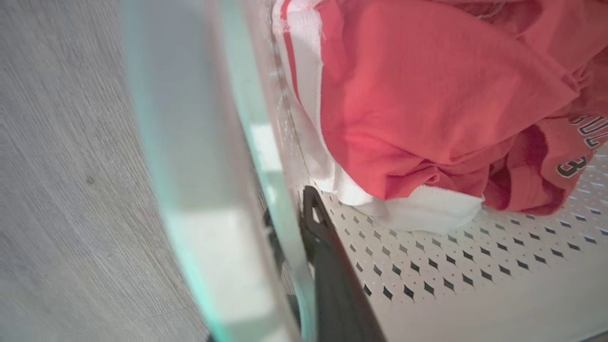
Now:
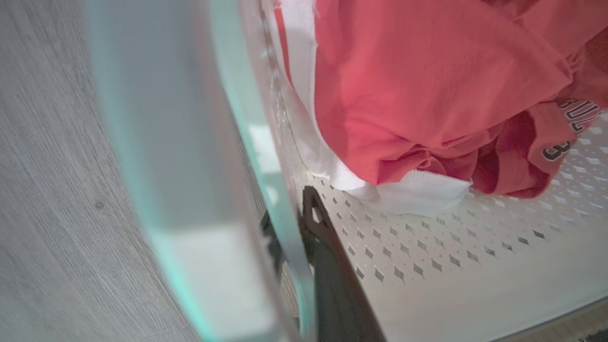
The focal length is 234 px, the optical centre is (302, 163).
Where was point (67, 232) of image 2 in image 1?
[60, 210]
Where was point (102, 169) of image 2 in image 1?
[91, 143]
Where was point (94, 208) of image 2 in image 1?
[85, 183]
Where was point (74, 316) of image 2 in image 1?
[72, 298]
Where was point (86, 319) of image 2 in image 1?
[84, 301]
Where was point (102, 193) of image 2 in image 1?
[92, 168]
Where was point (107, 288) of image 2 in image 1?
[103, 267]
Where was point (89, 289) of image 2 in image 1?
[85, 269]
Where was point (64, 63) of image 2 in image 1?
[49, 33]
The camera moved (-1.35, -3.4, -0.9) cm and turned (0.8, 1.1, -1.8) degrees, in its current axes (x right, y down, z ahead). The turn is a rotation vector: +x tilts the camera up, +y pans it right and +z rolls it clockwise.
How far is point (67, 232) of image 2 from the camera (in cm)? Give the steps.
In image 1: (60, 210)
Lens distortion: too large to triangulate
Depth by eye ~ 27.4 cm
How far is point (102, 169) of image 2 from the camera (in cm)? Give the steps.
In image 1: (91, 143)
Lens distortion: too large to triangulate
Depth by eye ~ 25.7 cm
